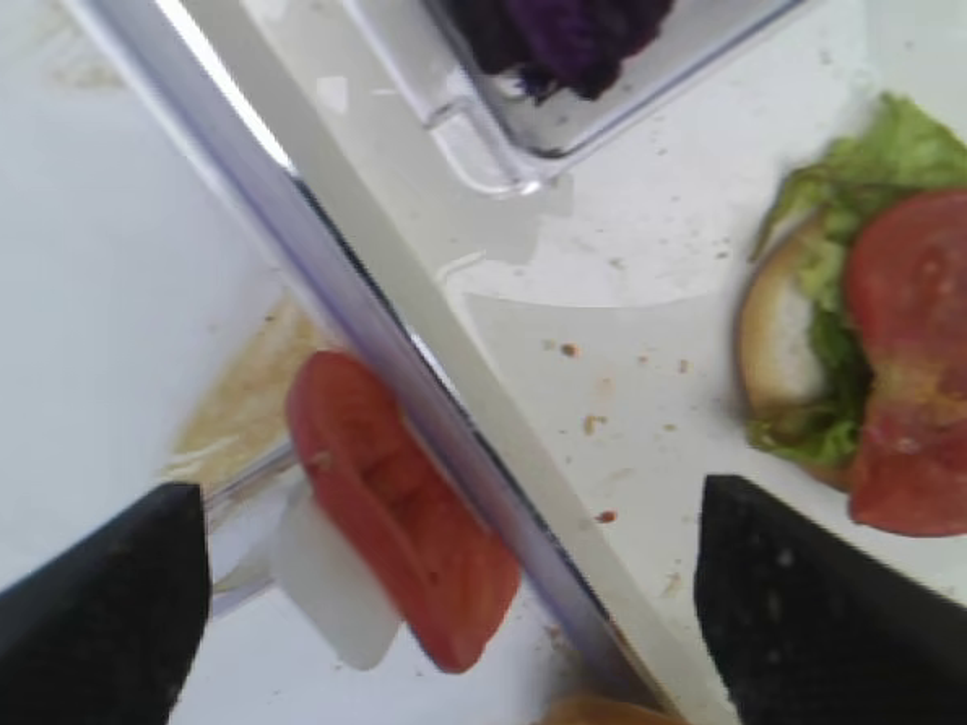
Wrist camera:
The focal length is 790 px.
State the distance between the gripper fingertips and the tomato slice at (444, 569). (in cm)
Roughly 6.4 cm
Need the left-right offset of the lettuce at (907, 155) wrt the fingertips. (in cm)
10.6 cm right
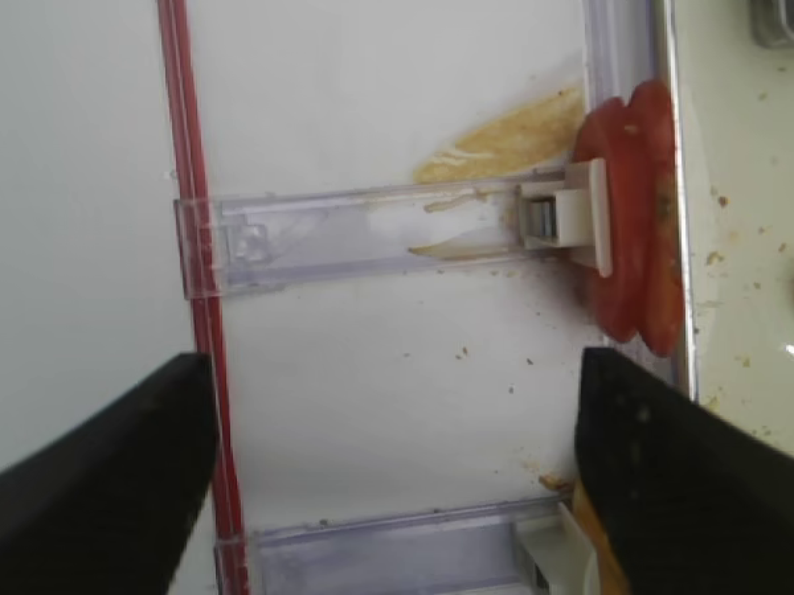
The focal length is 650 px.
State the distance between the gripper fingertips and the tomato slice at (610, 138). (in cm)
Roughly 13.6 cm
